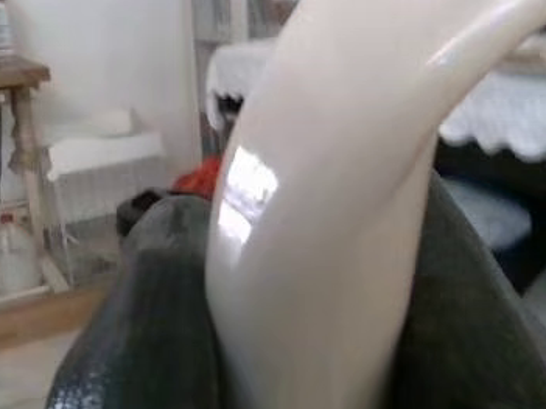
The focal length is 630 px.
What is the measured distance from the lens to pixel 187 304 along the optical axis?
0.209 feet

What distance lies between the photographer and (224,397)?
6.5 cm

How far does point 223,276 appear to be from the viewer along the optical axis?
62mm

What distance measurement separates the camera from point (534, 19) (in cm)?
6.5

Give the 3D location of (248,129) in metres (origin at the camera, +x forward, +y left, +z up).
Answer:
(0.060, 0.002, 0.007)

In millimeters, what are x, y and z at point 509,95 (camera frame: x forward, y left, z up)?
(896, -320, 150)

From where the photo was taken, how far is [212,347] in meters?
0.061

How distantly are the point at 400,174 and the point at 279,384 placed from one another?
24 mm

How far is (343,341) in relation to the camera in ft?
0.202

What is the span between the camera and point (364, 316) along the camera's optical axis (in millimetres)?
61

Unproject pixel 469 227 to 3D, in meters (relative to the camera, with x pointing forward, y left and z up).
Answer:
(0.078, -0.023, -0.003)

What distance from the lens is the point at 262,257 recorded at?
59 millimetres

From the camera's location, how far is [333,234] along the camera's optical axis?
2.25 inches
